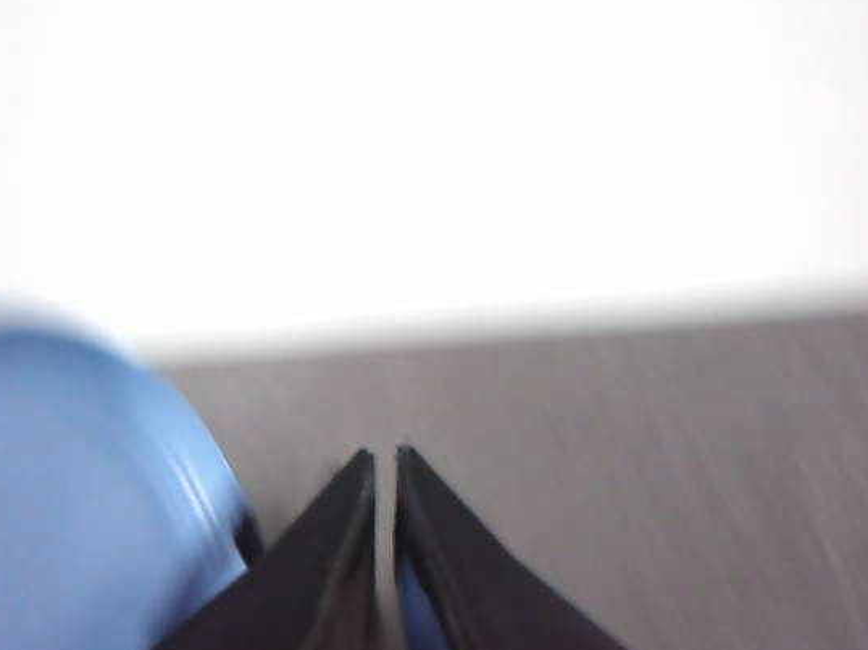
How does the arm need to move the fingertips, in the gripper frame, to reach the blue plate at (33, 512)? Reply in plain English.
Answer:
The fingertips will meet the blue plate at (33, 512) after a gripper-frame move of 5.8 inches to the left, 4.9 inches down and 5.9 inches forward.
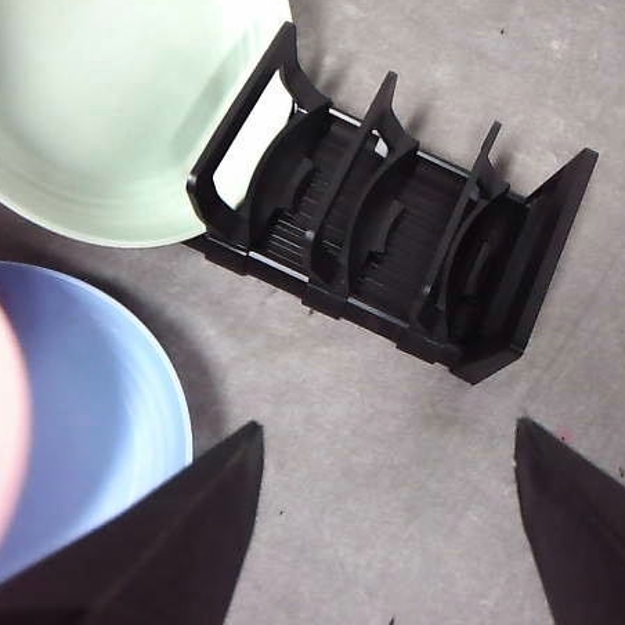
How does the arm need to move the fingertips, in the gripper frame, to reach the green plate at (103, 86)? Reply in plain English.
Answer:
The fingertips will meet the green plate at (103, 86) after a gripper-frame move of 5.4 inches to the left, 2.2 inches up and 8.4 inches forward.
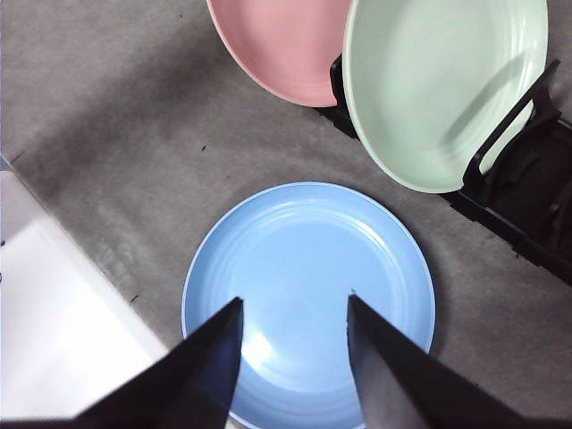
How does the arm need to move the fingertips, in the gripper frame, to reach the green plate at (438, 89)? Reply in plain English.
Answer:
The fingertips will meet the green plate at (438, 89) after a gripper-frame move of 4.6 inches to the right, 1.9 inches up and 9.2 inches forward.
